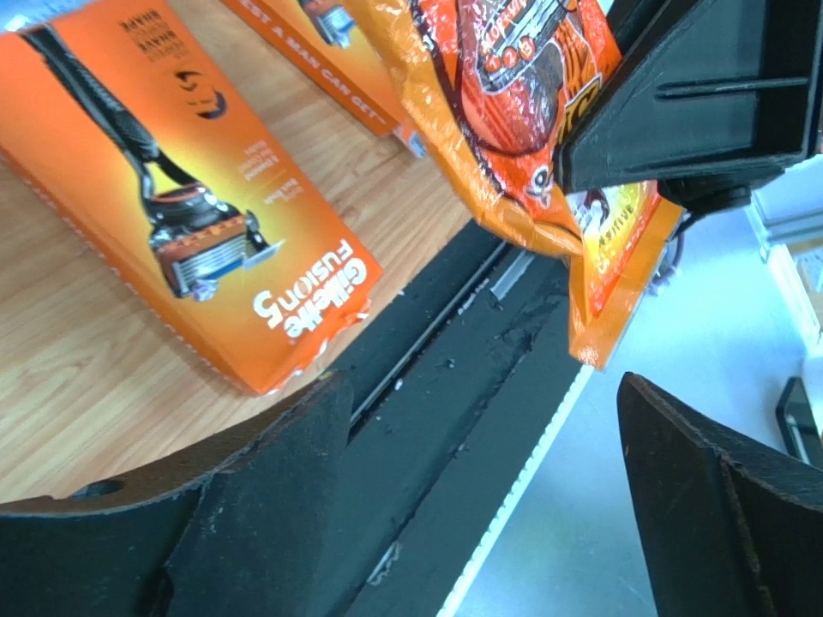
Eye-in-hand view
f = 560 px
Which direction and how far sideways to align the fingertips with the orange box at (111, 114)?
Left 6.4 inches

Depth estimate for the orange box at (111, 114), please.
9.3 inches

